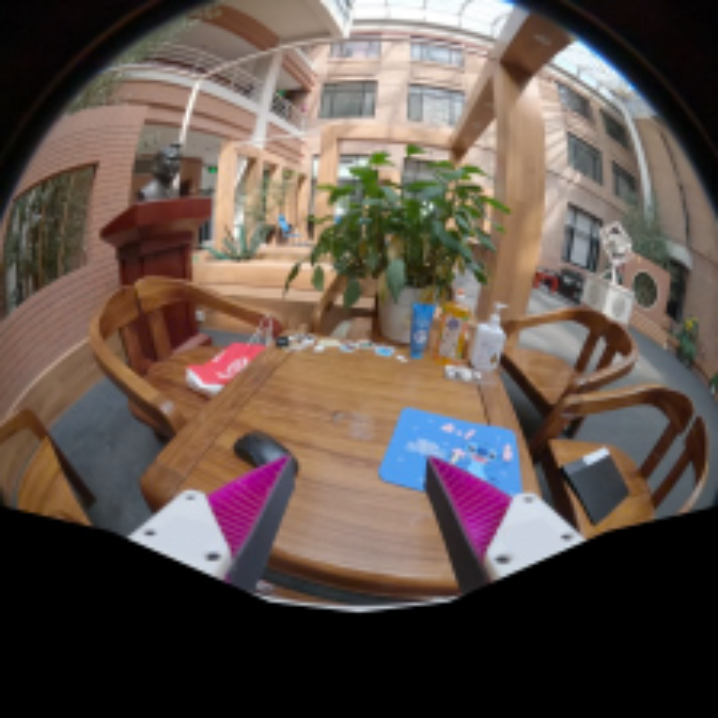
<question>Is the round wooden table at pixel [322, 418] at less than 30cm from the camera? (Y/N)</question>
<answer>N</answer>
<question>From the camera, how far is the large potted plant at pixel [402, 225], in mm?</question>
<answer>About 1085mm.</answer>
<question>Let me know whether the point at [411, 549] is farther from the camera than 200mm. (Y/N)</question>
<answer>Y</answer>
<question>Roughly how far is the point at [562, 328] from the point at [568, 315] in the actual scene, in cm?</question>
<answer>Roughly 259.1cm in a straight line.</answer>
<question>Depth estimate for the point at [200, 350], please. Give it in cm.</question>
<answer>It's about 108.7cm away.</answer>
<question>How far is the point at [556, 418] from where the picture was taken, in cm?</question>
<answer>Depth: 72.4cm.</answer>
